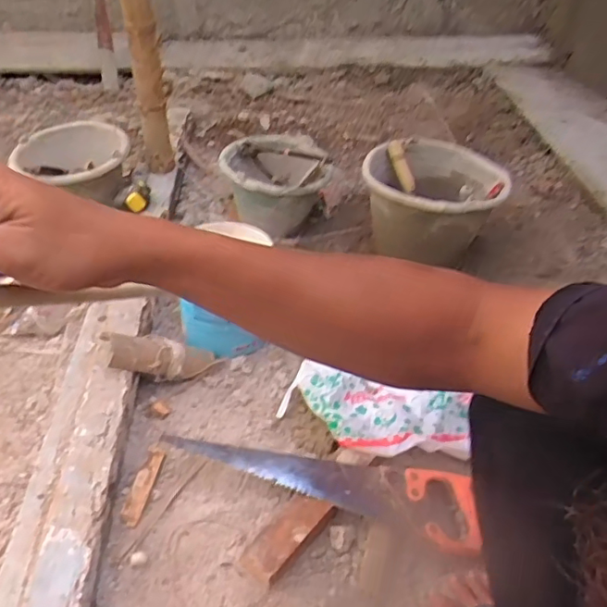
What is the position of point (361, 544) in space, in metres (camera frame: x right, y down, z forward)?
(0.079, 0.327, 0.760)

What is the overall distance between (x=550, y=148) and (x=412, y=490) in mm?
1095

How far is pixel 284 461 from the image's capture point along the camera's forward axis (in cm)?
80.1

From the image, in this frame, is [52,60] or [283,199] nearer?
[283,199]

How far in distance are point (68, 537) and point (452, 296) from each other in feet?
1.921

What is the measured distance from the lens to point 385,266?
0.369 m

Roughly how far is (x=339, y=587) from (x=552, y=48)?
177.7 cm

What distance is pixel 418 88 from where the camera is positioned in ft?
6.013

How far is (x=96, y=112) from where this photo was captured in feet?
5.802

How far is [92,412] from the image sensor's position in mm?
842

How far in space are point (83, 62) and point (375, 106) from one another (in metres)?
1.097

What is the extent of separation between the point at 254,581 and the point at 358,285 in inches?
20.08

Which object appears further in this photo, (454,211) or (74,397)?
(454,211)

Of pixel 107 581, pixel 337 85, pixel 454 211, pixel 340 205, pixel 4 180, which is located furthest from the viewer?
pixel 337 85

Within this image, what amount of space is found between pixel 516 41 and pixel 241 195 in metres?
1.367

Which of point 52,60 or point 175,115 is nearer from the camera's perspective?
point 175,115

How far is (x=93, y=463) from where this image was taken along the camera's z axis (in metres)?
0.780

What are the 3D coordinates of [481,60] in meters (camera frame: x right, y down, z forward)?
(0.664, -0.905, 2.104)

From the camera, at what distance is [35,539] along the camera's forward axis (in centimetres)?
71.0

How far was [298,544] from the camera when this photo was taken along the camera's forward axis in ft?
2.361

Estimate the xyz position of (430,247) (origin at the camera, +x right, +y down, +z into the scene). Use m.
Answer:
(0.266, -0.117, 1.177)

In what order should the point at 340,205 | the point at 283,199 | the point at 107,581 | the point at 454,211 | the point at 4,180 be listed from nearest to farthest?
1. the point at 4,180
2. the point at 107,581
3. the point at 454,211
4. the point at 283,199
5. the point at 340,205

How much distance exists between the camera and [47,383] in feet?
3.170
